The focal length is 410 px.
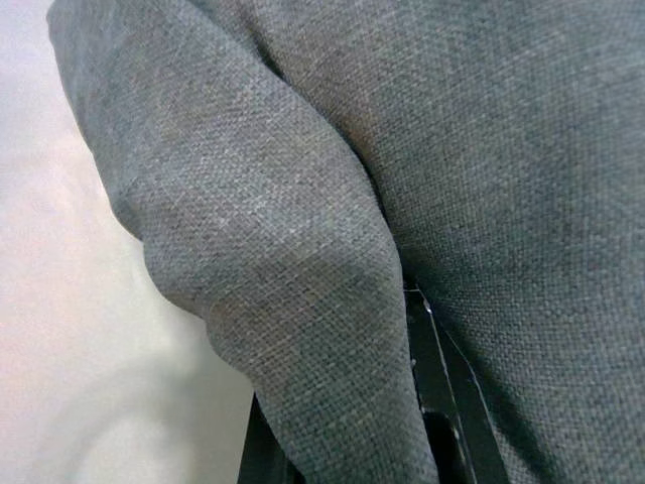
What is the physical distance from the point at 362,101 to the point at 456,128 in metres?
0.016

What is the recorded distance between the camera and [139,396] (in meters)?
0.234

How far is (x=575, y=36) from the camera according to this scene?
0.056 m

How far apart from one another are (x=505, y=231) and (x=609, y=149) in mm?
18

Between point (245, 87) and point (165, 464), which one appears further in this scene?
point (165, 464)

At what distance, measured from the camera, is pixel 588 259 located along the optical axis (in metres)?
0.060

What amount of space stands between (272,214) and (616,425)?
0.060 meters

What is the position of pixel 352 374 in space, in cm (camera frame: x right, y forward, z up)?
(0.4, 5.8, -1.9)

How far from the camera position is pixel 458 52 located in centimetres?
6.1

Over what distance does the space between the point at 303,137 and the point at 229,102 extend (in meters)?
0.014

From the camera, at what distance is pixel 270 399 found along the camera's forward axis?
0.060 m

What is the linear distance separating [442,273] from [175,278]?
0.154ft

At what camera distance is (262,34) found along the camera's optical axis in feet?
0.240

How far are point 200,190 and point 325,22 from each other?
0.035 meters

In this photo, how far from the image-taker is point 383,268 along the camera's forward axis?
61 mm

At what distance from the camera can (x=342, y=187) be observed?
65mm

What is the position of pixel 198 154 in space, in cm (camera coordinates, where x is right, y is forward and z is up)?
(-2.1, 6.8, 1.4)

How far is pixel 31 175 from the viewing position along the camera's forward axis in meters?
0.304

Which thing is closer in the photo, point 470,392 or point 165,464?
point 470,392

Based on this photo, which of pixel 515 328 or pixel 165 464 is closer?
pixel 515 328

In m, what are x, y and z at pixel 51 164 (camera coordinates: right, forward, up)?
(-0.207, 0.307, 0.057)
